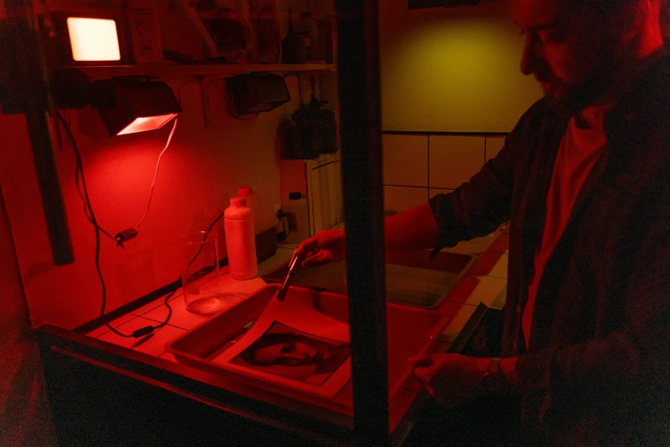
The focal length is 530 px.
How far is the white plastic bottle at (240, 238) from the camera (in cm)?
157.2
